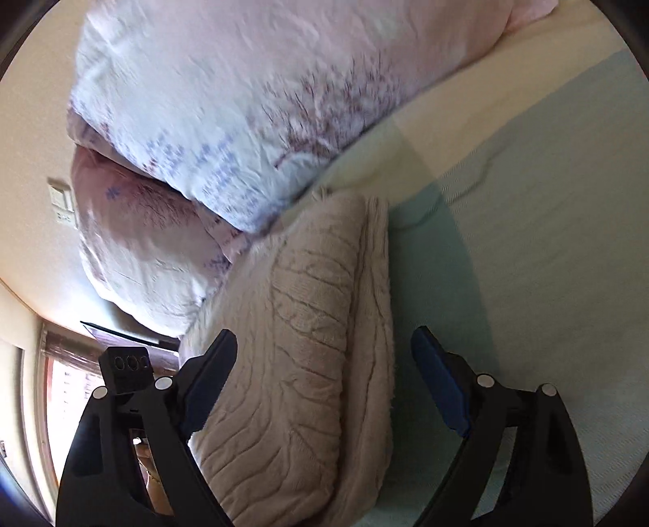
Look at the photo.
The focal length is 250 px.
- the spot at (270, 86) depth: 13.9 cm
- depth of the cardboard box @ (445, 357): cardboard box not found
- depth of the spot at (417, 140): 14.8 cm
- pixel of the bedspread: (527, 243)
